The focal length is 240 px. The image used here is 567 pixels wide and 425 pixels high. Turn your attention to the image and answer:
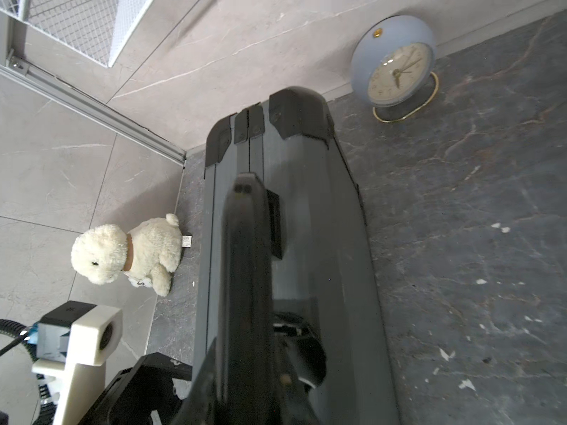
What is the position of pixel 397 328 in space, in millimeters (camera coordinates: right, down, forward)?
(125, 123, 288)

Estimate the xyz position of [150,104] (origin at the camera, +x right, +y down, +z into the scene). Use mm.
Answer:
(-303, -229, 506)

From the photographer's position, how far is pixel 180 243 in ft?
1.794

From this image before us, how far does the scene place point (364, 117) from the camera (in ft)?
1.256

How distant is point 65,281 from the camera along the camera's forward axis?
19.47 inches

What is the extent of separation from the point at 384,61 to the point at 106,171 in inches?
25.66

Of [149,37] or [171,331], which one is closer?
[149,37]

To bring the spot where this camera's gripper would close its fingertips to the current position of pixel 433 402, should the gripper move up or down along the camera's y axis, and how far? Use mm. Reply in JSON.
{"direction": "down", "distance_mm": 123}

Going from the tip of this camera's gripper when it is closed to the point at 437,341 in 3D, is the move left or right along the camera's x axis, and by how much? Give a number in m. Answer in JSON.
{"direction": "right", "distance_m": 0.167}

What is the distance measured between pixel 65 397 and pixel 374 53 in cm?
40.3

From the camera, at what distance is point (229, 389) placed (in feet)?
0.162

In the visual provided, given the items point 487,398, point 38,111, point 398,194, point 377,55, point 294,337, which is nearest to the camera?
point 294,337

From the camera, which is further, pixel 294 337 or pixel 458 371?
pixel 458 371

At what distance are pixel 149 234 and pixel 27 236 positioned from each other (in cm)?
25.4

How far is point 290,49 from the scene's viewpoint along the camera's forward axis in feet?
1.195

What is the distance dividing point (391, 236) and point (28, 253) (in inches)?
27.42

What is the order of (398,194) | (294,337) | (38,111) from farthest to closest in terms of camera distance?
(38,111)
(398,194)
(294,337)

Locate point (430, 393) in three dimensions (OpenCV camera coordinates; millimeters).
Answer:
(144, 169, 259)

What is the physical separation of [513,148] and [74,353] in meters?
0.429

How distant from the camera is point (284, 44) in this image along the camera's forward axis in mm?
358

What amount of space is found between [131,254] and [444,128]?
593 millimetres

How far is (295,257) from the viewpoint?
12.5cm

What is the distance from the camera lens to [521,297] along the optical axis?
0.246 metres

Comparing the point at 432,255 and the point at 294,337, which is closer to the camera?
the point at 294,337

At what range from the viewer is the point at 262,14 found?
1.048 ft

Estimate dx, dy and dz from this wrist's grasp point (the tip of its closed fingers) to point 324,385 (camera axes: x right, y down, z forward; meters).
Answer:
(0.029, 0.018, 0.010)

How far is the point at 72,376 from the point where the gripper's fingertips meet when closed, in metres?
0.151
